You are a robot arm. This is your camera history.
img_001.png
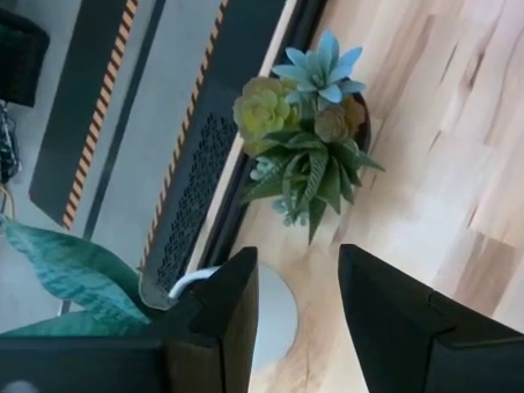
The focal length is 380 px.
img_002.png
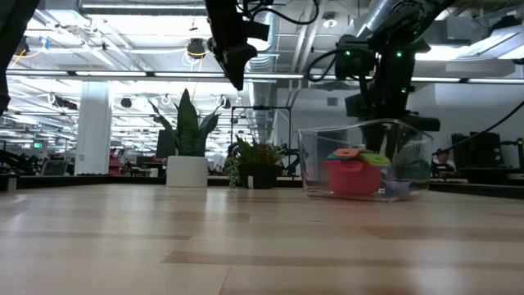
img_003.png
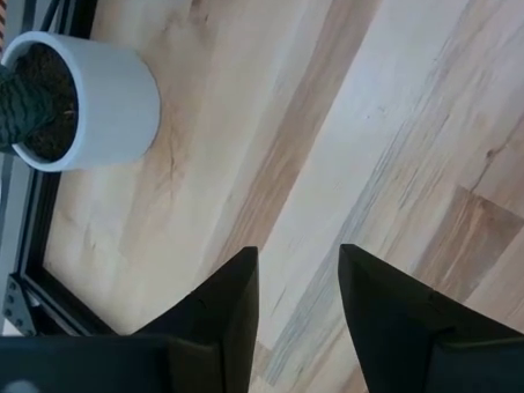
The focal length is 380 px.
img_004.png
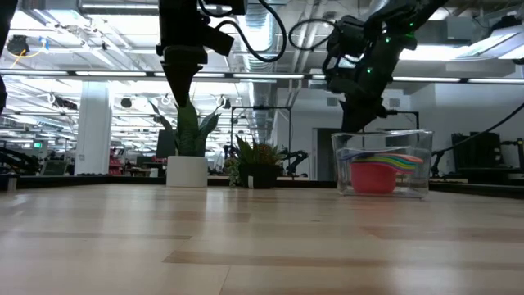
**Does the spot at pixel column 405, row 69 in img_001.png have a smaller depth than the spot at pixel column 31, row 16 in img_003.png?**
yes

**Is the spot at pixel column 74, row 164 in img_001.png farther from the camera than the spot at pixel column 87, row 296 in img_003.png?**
yes

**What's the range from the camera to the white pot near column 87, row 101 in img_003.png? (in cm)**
about 25 cm

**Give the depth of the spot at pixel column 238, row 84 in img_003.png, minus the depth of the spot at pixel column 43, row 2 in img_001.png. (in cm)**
-200 cm

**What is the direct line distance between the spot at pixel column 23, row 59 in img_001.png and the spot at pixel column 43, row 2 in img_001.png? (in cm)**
about 38 cm

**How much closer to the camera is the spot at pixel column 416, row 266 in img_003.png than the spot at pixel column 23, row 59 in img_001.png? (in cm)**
197 cm

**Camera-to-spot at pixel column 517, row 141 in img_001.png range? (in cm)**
about 26 cm

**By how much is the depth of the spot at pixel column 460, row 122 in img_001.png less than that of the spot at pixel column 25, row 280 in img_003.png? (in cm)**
13 cm

